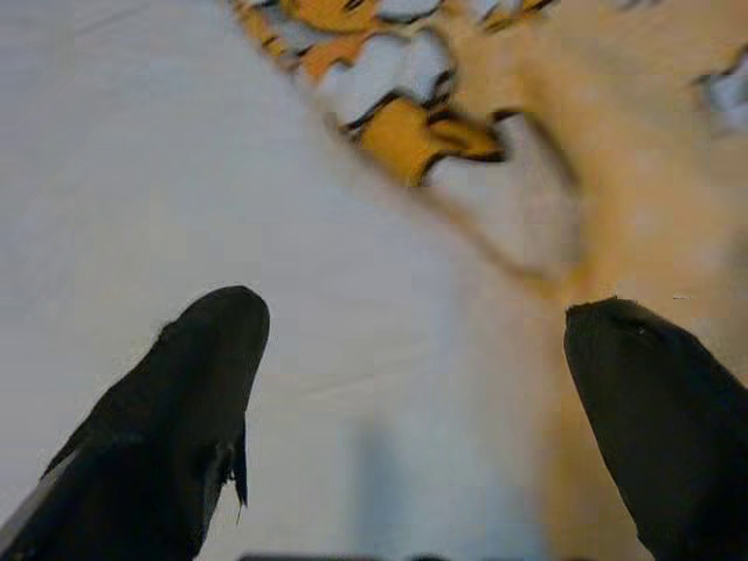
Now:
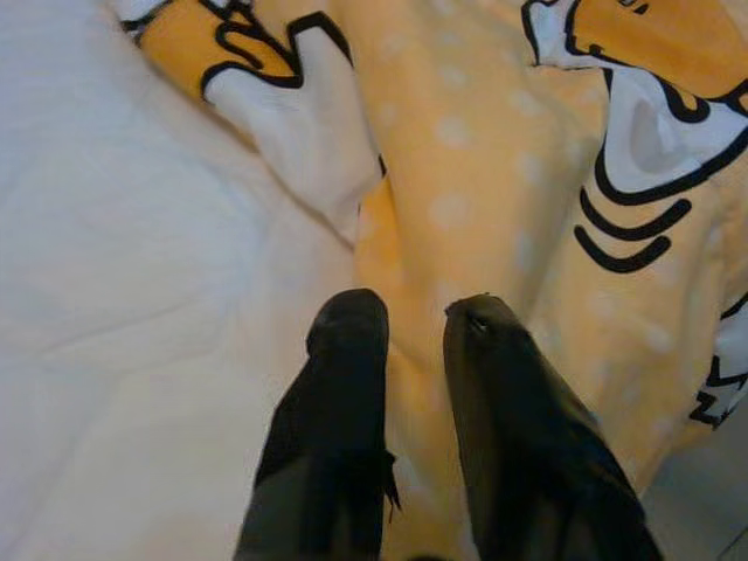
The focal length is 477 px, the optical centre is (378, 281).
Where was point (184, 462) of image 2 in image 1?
[431, 501]
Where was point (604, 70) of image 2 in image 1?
out of view
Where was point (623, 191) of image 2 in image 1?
out of view
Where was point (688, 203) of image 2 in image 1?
out of view
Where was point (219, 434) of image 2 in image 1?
[458, 481]
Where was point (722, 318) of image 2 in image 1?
out of view
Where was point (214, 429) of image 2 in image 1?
[453, 476]
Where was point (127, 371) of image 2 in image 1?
[379, 419]
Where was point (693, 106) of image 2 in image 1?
out of view
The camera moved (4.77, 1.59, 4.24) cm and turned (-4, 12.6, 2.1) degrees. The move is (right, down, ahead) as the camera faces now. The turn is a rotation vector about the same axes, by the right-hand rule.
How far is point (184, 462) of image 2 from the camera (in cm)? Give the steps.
Match in image 1: (431, 501)
Lens distortion: small
Corrected for the turn = (431, 501) rotated by (4, -12.6, -2.1) degrees = (333, 461)
Parallax in x = 333 - 184 = 149 px
Pixels from centre = 333 - 378 = -45 px
Depth = (focal length × move right - pixels from centre × move ahead) / parallax = (477 × 4.77 - (-45) × 4.24) / 149 = (2275.29 - (-190.8)) / 149 = 2466.09 / 149 = 16.6 cm
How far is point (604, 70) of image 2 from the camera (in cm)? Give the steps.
Match in image 1: out of view, so can't triangulate
Depth by eye ≈ 21.1 cm
